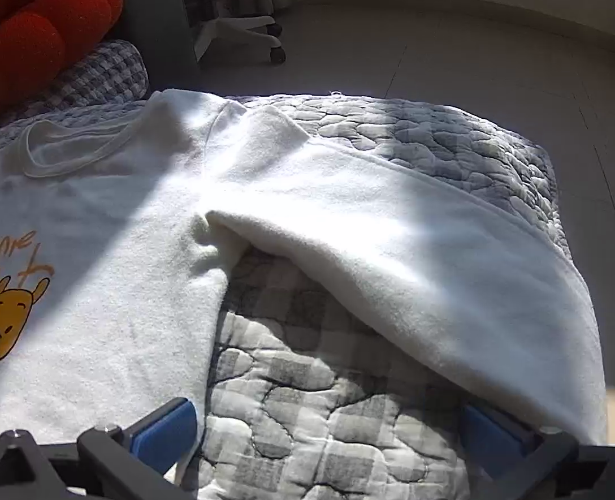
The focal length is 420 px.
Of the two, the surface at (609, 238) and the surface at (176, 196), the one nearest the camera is the surface at (176, 196).
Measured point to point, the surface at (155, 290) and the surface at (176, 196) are 2.5 inches apart.
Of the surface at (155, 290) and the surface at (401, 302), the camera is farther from the surface at (155, 290).
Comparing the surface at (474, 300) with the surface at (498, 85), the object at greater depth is the surface at (498, 85).
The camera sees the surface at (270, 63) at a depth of 54.0 inches.
